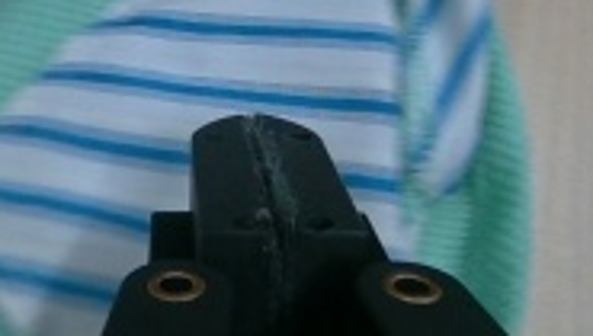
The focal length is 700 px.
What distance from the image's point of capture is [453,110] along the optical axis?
0.556 feet

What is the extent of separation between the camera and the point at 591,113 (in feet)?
0.661

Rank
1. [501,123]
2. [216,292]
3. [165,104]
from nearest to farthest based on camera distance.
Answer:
[216,292] → [165,104] → [501,123]

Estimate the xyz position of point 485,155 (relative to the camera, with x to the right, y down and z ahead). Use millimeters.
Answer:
(45, -3, 176)

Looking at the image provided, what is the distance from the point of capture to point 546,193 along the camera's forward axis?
186 millimetres

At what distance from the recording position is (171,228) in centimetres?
9.1

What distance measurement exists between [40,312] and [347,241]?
0.251 feet

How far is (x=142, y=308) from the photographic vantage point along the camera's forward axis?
67 millimetres

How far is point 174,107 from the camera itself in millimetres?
157

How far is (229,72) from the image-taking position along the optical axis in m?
0.160

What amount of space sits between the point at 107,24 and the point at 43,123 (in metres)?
0.032

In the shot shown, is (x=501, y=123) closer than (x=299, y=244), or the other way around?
(x=299, y=244)

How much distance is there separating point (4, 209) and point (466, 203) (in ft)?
0.350

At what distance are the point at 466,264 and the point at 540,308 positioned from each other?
20 millimetres

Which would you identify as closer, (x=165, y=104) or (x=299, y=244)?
(x=299, y=244)

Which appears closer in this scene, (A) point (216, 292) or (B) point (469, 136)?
(A) point (216, 292)

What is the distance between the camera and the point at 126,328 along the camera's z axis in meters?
0.064

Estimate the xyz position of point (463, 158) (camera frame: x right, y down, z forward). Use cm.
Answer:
(3.8, -0.2, 17.1)

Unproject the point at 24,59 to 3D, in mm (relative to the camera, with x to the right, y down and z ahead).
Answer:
(-66, -27, 161)

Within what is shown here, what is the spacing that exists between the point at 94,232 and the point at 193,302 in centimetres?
7.9

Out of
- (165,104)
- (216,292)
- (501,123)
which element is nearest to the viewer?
(216,292)

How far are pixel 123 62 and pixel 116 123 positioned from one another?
16mm

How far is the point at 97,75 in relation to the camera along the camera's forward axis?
0.159 metres
